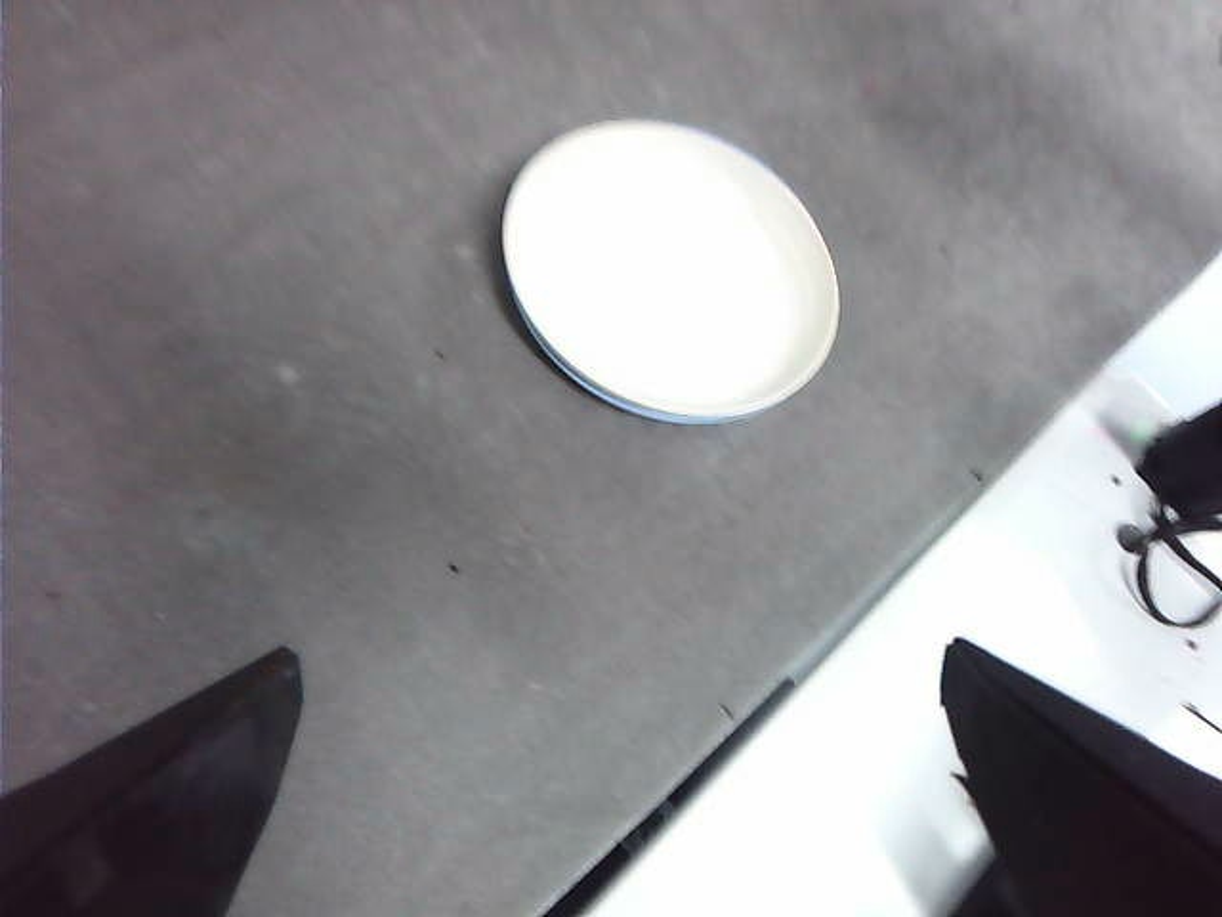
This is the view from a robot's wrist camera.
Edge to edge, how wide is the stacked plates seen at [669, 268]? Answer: It measures about 20.1 cm.
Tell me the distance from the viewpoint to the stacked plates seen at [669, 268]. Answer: Its depth is about 52.8 cm.
